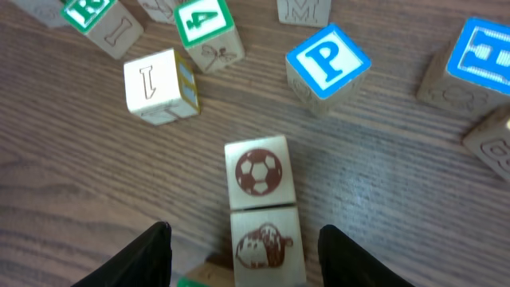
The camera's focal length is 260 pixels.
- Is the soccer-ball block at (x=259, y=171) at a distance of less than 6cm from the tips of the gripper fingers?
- yes
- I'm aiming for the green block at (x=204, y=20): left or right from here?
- Left, I think.
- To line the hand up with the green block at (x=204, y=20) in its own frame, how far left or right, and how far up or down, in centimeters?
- Go 2.7cm to the left and 7.3cm up.
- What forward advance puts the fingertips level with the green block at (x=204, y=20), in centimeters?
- 8.3cm ahead.
